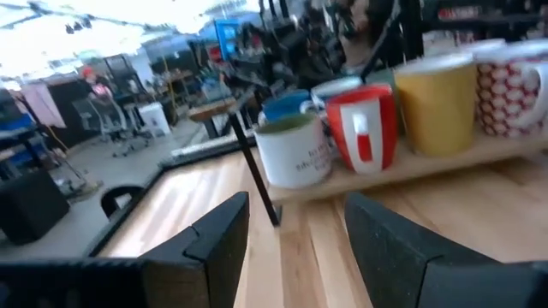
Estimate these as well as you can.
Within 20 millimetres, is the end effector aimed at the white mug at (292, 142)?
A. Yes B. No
B
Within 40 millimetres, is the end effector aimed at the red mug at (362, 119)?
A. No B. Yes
A
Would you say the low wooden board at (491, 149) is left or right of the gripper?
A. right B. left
A
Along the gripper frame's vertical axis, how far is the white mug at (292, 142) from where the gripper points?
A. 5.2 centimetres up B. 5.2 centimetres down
B
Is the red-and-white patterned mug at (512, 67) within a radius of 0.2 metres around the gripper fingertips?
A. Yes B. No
B
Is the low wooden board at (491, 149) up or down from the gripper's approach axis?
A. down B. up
A
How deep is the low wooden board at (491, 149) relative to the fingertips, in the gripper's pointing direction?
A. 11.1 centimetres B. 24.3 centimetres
B
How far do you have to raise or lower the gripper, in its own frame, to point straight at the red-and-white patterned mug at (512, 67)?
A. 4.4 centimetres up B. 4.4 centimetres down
A
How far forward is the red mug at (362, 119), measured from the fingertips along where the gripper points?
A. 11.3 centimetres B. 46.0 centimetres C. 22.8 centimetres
C
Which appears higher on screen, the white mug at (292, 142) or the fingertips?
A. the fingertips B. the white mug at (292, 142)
B
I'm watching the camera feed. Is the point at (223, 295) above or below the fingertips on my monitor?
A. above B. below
B
